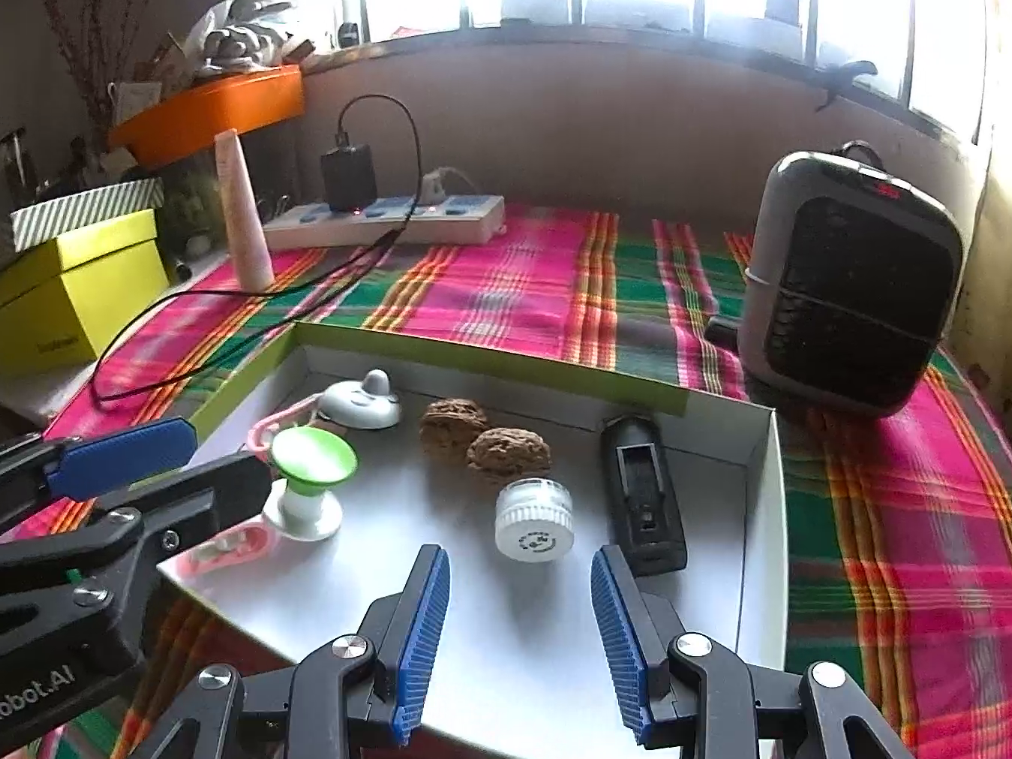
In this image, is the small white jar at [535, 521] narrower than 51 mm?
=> yes
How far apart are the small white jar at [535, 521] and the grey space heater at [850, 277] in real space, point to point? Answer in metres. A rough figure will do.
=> The small white jar at [535, 521] and the grey space heater at [850, 277] are 0.18 m apart.
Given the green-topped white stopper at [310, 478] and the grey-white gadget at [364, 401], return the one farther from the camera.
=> Between the grey-white gadget at [364, 401] and the green-topped white stopper at [310, 478], the one that lies farther from the camera is the grey-white gadget.
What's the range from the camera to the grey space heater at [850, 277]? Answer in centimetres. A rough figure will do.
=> Looking through the camera, the grey space heater at [850, 277] is about 17 cm away.
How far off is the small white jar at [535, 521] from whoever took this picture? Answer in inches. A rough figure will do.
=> The depth of the small white jar at [535, 521] is 6 in.
